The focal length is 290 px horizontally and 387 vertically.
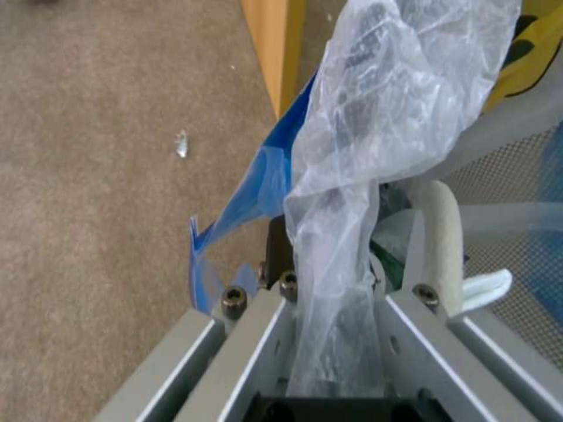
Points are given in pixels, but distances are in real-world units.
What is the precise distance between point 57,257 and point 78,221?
0.156ft

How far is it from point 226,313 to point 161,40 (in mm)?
582

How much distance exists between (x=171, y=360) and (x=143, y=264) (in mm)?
404

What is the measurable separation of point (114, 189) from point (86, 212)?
0.048 meters

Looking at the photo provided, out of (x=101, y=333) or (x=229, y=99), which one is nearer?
(x=101, y=333)

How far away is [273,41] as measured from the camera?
17.03 inches

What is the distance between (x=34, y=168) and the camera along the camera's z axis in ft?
1.529

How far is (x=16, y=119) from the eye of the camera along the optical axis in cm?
49.2

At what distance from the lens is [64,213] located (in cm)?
44.6

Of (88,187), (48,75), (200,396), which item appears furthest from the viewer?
(48,75)

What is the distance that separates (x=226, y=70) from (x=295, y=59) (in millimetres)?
180

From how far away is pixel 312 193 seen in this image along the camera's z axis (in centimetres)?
10.7

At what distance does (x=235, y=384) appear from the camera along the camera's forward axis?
0.064m

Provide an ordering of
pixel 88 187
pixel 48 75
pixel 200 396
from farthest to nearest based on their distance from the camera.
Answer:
pixel 48 75, pixel 88 187, pixel 200 396

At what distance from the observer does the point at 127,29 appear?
22.15 inches

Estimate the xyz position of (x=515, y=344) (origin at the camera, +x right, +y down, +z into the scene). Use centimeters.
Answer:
(5.9, 2.5, 7.1)

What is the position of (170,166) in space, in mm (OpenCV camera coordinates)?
(-184, -60, 480)

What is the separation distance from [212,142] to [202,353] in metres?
0.448

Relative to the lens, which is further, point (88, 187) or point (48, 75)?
point (48, 75)

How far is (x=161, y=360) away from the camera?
70mm

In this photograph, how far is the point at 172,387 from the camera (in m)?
0.066

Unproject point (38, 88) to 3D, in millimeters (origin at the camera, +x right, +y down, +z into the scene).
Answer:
(-438, -170, 513)
